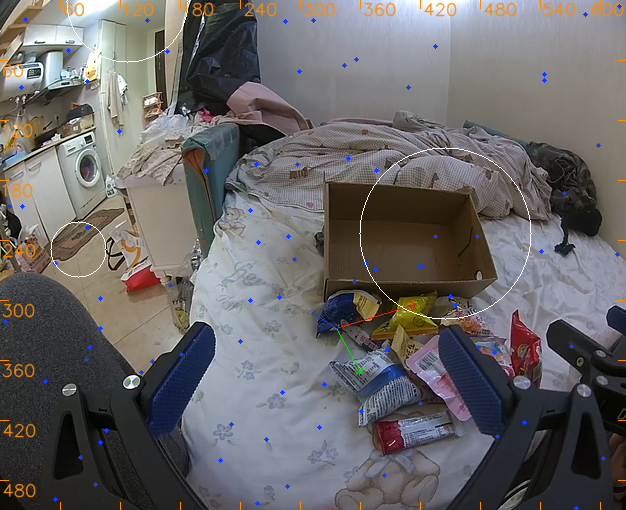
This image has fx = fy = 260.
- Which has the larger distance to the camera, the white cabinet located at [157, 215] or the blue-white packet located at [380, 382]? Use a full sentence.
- In terms of distance to the camera, between the white cabinet located at [157, 215] and the blue-white packet located at [380, 382] the larger belongs to the white cabinet.
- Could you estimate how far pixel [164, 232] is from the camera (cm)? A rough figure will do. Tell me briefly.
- Looking through the camera, pixel [164, 232] is about 93 centimeters away.
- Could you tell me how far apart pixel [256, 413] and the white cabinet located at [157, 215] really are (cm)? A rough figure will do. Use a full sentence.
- The 3D distance between pixel [256, 413] and the white cabinet located at [157, 215] comes to 88 centimeters.
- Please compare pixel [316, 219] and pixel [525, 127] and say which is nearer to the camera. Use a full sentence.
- Weighing pixel [316, 219] against pixel [525, 127] for camera distance, the nearer is pixel [316, 219].
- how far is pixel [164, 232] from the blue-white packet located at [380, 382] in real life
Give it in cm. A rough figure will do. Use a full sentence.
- The blue-white packet located at [380, 382] and pixel [164, 232] are 98 centimeters apart.
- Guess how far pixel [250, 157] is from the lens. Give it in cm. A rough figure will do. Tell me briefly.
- Measured from the camera, pixel [250, 157] is 93 centimeters away.
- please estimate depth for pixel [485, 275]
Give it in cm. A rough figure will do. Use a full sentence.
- Relative to the camera, pixel [485, 275] sits at a depth of 39 centimeters.
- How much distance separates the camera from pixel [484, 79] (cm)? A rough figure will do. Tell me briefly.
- Pixel [484, 79] sits 118 centimeters from the camera.
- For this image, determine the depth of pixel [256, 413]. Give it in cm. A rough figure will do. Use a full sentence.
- From where the picture was taken, pixel [256, 413] is about 27 centimeters away.
